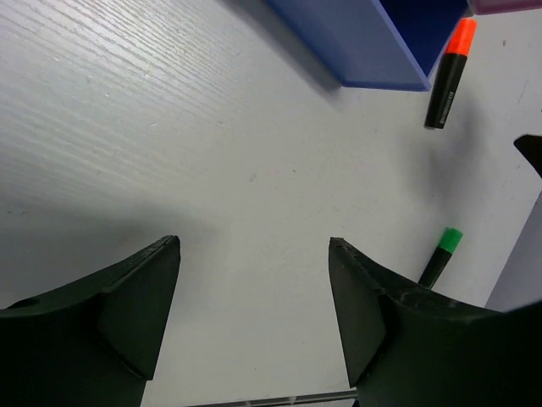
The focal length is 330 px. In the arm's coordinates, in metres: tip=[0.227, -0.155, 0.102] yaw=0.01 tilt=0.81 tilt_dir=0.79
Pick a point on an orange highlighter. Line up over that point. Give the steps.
Orange highlighter: at (454, 58)
Where the gripper would land: (173, 193)
Error right in the picture ≈ 0.293 m
Error up in the picture ≈ 0.092 m
Picture right, in the arm's axes = (cos(yaw), sin(yaw)) = (cos(0.01), sin(0.01)) = (1.000, 0.010)
Picture up, in the arm's axes = (-sin(yaw), cos(yaw)) = (-0.010, 1.000)
Move = error right * picture right + error up * picture up = 0.293 * (1.000, 0.010) + 0.092 * (-0.010, 1.000) = (0.292, 0.095) m
Goal = tip + move = (0.227, -0.155) + (0.292, 0.095) = (0.519, -0.060) m
Distance to move = sqrt(0.292^2 + 0.095^2) = 0.307 m
Lined up already (within 0.02 m)? 0.307 >= 0.02, so no
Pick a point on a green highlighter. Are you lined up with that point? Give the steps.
Green highlighter: at (450, 239)
Where the gripper would land: (173, 193)
Error right in the picture ≈ 0.374 m
Error up in the picture ≈ -0.132 m
Picture right, in the arm's axes = (cos(yaw), sin(yaw)) = (cos(0.01), sin(0.01)) = (1.000, 0.010)
Picture up, in the arm's axes = (-sin(yaw), cos(yaw)) = (-0.010, 1.000)
Move = error right * picture right + error up * picture up = 0.374 * (1.000, 0.010) + (-0.132) * (-0.010, 1.000) = (0.375, -0.128) m
Goal = tip + move = (0.227, -0.155) + (0.375, -0.128) = (0.602, -0.283) m
Distance to move = sqrt(0.375^2 + (-0.128)^2) = 0.396 m
Lined up (within 0.02 m)? 0.396 >= 0.02, so no
